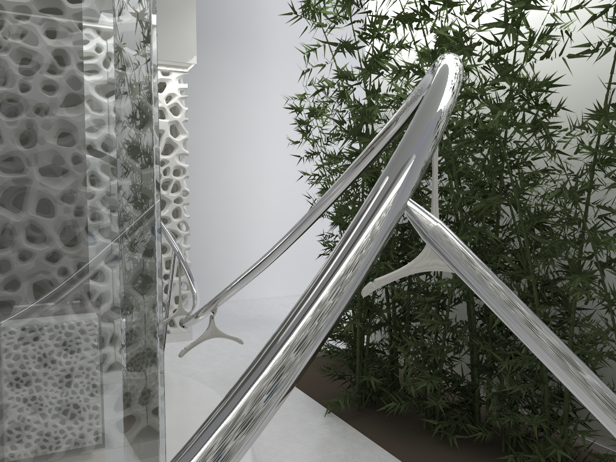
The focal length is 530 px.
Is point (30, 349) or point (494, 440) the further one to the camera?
point (494, 440)

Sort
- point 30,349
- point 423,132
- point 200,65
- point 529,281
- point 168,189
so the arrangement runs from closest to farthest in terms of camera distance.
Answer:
1. point 423,132
2. point 30,349
3. point 529,281
4. point 168,189
5. point 200,65

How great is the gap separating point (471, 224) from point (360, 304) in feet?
3.72

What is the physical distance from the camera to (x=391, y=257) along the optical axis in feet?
13.2

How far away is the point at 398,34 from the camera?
5285 mm

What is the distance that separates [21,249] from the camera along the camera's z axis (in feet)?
4.39

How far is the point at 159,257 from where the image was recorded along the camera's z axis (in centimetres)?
149

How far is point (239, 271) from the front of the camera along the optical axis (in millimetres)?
8909

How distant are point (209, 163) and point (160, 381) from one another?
736 centimetres

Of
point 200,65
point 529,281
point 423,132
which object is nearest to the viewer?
point 423,132

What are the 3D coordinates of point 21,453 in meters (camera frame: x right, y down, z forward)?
(-0.73, 0.57, 1.36)

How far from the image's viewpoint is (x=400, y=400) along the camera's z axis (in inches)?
163

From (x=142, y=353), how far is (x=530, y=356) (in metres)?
2.56

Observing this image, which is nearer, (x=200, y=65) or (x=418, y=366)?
(x=418, y=366)

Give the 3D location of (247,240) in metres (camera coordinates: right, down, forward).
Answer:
(-1.02, 0.17, 8.96)

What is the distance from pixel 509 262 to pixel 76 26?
2722 millimetres

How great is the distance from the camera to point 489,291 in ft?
2.42

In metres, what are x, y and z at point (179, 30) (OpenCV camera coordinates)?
(-1.37, -2.14, 5.69)

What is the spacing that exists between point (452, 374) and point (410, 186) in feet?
10.9

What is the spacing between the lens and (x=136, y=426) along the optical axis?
4.86 feet

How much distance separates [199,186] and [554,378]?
6.17 m

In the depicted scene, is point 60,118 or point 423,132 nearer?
point 423,132

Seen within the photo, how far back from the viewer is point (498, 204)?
10.8 ft
